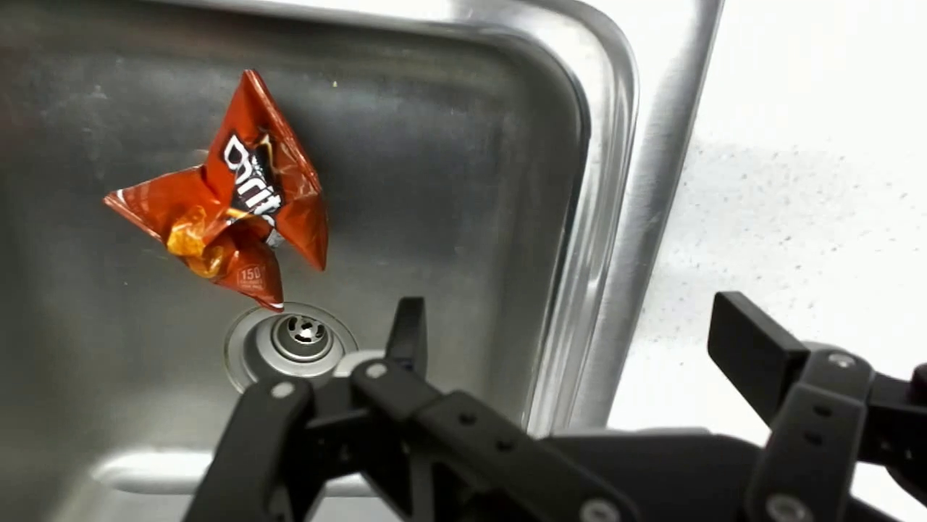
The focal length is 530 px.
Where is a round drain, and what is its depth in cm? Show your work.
Pixel: (294, 343)
Edge pixels: (225, 351), (353, 338)
Apparent size = sqrt((353 - 225)**2 + (351 - 338)**2) = 129 px
True size ~ 11.0 cm
Depth = focal length * true size / apparent size = 530 * 11.0 / 129 = 45.2 cm
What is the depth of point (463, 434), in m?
0.088
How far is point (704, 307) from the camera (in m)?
0.313
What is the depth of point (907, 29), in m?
0.252
